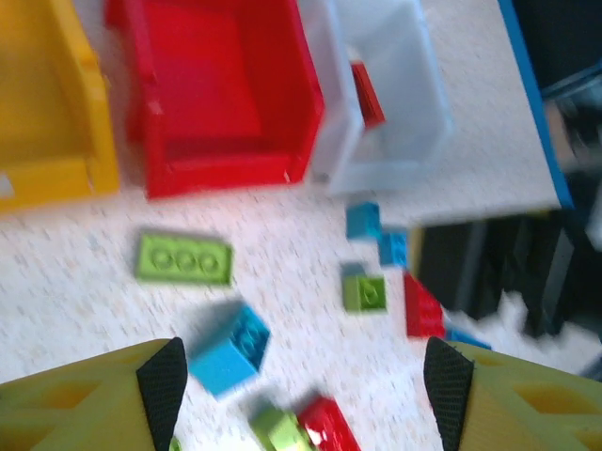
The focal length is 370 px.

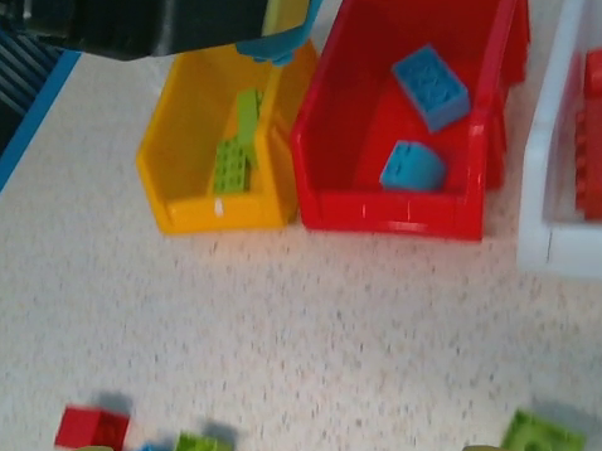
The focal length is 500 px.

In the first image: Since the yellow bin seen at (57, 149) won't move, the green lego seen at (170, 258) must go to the left in the image to meet it.
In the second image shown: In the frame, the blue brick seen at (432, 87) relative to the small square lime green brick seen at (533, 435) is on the left.
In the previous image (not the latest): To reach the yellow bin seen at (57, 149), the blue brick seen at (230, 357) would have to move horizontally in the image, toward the left.
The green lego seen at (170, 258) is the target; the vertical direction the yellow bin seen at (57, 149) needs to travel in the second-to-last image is down.
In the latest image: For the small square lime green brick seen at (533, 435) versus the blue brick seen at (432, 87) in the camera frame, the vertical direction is down.
